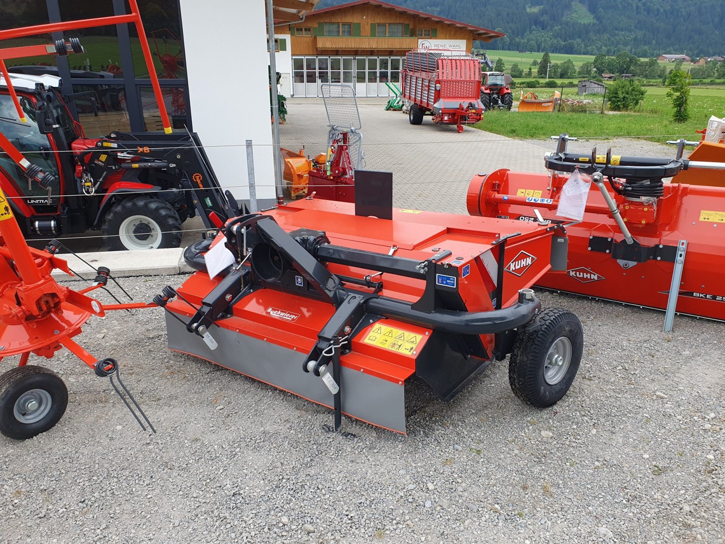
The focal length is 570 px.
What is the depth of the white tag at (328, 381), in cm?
321.3
